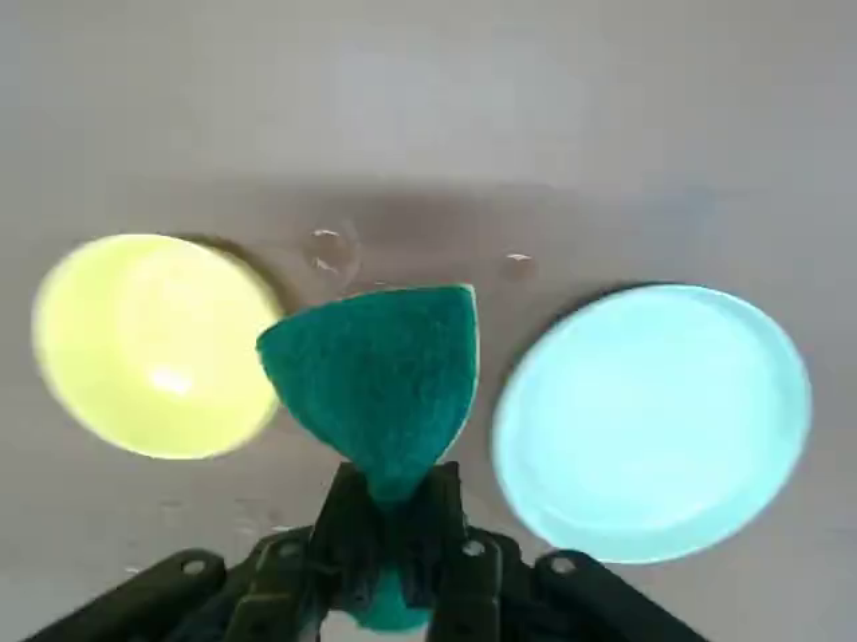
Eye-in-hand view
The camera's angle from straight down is 17°.
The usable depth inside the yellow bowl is 3.9 centimeters.
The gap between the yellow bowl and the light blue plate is 12.2 centimeters.
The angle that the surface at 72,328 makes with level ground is 65°.
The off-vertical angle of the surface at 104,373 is 22°.
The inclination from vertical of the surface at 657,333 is 87°.
